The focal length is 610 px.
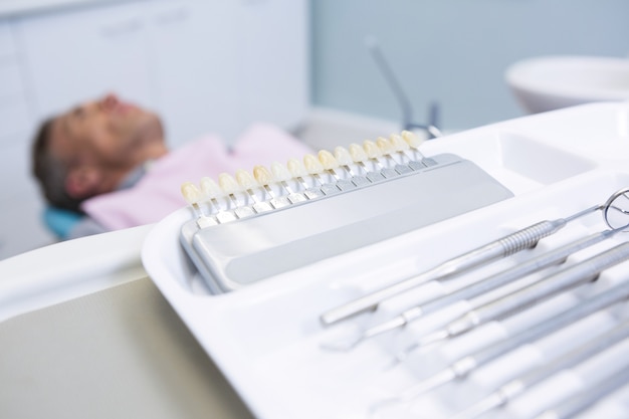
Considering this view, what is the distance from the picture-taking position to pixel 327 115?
2531mm

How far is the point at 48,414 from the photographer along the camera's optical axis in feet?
0.96

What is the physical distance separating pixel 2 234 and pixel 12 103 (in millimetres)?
384

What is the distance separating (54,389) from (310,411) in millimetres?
130

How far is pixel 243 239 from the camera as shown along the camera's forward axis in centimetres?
35

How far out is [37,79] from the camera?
5.61ft

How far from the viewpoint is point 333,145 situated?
8.26ft

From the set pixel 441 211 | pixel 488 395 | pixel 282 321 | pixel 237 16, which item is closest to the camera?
pixel 488 395

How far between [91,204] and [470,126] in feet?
4.45

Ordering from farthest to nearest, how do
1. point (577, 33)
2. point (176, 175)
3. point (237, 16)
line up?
1. point (237, 16)
2. point (577, 33)
3. point (176, 175)

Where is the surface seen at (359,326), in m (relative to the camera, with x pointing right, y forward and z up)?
(0.02, 0.33, -0.06)

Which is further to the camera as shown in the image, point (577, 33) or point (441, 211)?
point (577, 33)

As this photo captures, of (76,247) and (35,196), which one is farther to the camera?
(35,196)

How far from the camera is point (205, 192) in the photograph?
39cm

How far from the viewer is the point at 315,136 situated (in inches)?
103

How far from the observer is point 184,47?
206 centimetres

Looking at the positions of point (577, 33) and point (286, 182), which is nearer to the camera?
point (286, 182)

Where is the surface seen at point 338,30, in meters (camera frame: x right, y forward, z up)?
(0.09, 2.37, 0.69)

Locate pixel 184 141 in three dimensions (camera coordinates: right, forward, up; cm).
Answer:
(-46, 217, 24)

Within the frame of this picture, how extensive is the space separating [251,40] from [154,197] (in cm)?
120

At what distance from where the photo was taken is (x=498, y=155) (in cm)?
52

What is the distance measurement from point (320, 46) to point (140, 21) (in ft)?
2.61
